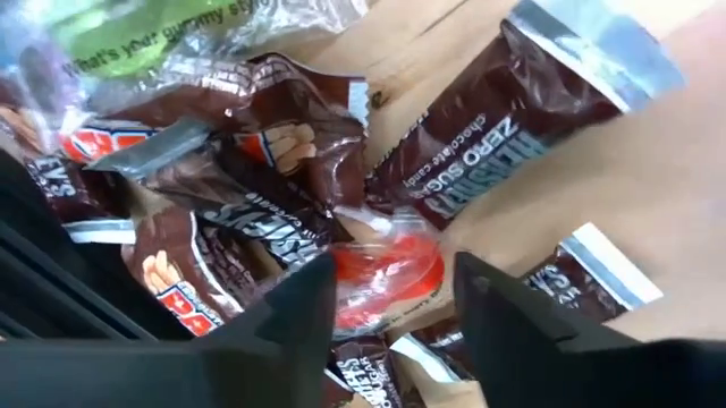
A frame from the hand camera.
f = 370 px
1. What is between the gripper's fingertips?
A red candy in a clear wrapper.
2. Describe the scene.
Many wrapped candies, most in brown wrappers, lie scattered on a light wooden surface. Several are labelled Hershey's Zero Sugar, and part of a green and clear package shows at the top left. Dark gripper fingers reach in from the bottom around a red candy in a clear wrapper.
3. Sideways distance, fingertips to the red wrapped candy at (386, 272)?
left 0.4 cm
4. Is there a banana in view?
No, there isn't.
